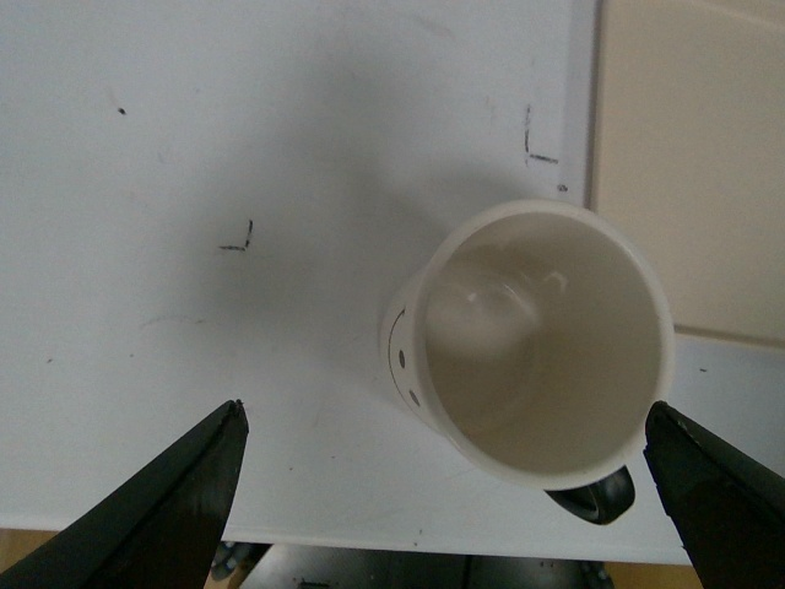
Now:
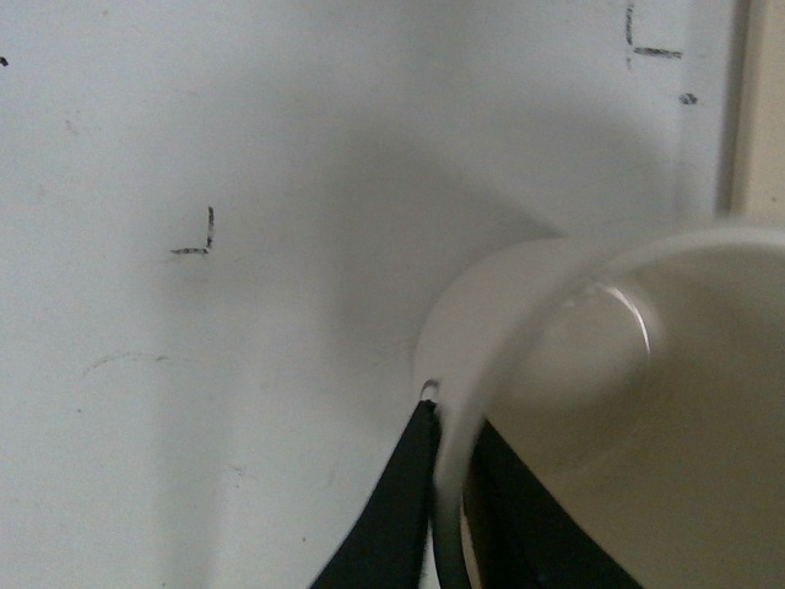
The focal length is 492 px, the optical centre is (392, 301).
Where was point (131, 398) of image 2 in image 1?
[174, 348]
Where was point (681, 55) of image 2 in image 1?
[557, 162]
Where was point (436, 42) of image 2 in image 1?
[408, 136]
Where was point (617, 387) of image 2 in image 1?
[520, 367]
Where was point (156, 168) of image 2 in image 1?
[216, 191]
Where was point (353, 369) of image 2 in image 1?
[339, 341]
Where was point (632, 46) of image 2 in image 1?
[528, 153]
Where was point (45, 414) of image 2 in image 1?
[105, 355]
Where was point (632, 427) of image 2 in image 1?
[529, 396]
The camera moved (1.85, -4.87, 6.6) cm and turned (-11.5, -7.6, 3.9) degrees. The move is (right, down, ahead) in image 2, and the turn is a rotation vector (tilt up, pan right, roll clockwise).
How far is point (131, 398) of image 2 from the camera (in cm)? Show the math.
In image 1: (174, 348)
Lens distortion: small
Without the rotation = (174, 348) rotated by (11.5, 7.6, -3.9) degrees = (249, 261)
Parallax in y = 261 - 398 = -137 px
Pixels from centre = 261 - 301 = -40 px
Depth = (focal length * move down - pixels from centre * move ahead) / parallax = (492 * (-4.87) - (-40) * 6.6) / (-137) = (-2396.04 - (-264)) / (-137) = -2132.04 / (-137) = 15.6 cm
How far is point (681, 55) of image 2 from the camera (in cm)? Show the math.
In image 1: (557, 162)
Lens distortion: small
Without the rotation = (557, 162) rotated by (11.5, 7.6, -3.9) degrees = (637, 20)
Parallax in x = 637 - 681 = -44 px
Pixels from centre = 637 - 392 = 245 px
Depth = (focal length * move right - pixels from centre * move ahead) / parallax = (492 * 1.85 - 245 * 6.6) / (-44) = (910.2 - 1617) / (-44) = -706.8 / (-44) = 16.1 cm
